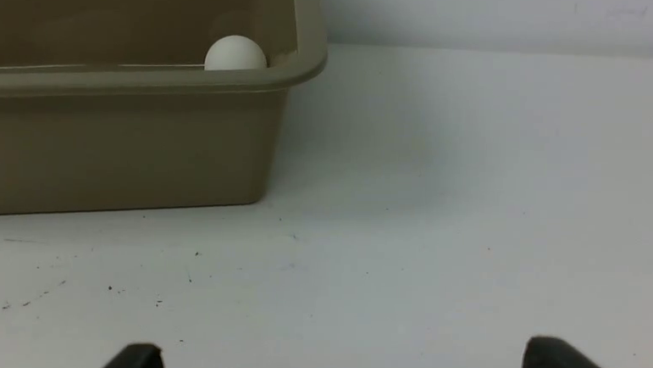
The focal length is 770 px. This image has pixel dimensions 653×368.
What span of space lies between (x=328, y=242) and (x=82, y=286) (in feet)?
0.392

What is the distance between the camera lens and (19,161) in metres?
0.365

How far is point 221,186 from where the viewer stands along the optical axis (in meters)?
0.394

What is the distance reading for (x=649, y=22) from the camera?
0.558 metres

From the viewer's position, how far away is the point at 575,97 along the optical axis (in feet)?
1.707

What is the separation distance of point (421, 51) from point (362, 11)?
0.176ft

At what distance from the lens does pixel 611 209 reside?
414 mm

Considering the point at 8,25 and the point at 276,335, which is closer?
the point at 276,335

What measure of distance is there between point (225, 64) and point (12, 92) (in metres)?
0.172

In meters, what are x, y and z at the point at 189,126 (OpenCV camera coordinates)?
(-0.064, -0.026, 0.356)

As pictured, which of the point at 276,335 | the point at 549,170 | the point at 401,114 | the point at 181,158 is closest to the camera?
the point at 276,335

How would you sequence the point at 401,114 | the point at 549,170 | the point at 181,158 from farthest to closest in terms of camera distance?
the point at 401,114
the point at 549,170
the point at 181,158

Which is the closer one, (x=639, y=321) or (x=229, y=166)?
(x=639, y=321)

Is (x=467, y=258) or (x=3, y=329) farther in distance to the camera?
(x=467, y=258)

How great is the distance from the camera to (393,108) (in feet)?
1.655

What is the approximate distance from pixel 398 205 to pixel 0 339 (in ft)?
0.675

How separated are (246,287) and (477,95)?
9.49 inches

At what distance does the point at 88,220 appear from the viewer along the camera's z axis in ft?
1.305

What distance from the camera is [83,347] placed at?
32.3 cm

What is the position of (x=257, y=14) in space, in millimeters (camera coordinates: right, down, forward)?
(-47, -115, 525)

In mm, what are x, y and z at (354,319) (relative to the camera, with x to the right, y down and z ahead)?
(12, 60, 340)

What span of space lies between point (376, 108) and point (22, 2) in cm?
24.6

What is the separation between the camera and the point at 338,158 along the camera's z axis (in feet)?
1.484
